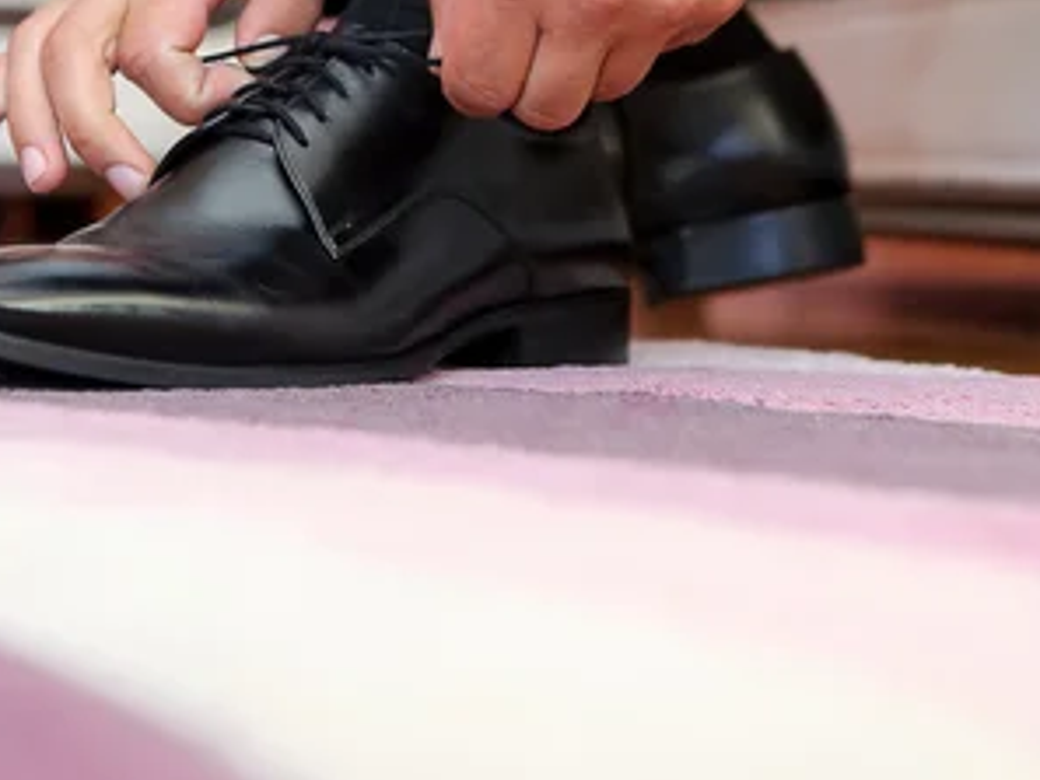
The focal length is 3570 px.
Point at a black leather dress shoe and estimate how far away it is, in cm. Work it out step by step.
Pixel: (737, 180)
Opposite edges: (618, 106), (863, 257)
Size in pixels = √((863 - 618)² + (257 - 106)²) = 288 px
True size ≈ 11.4 cm
Distance from the camera = focal length · true size / size in pixels = 3570 · 11.4 / 288 = 141.3 cm
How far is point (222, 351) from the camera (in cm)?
115.5
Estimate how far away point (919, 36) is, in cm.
180.0
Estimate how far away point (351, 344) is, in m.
1.195
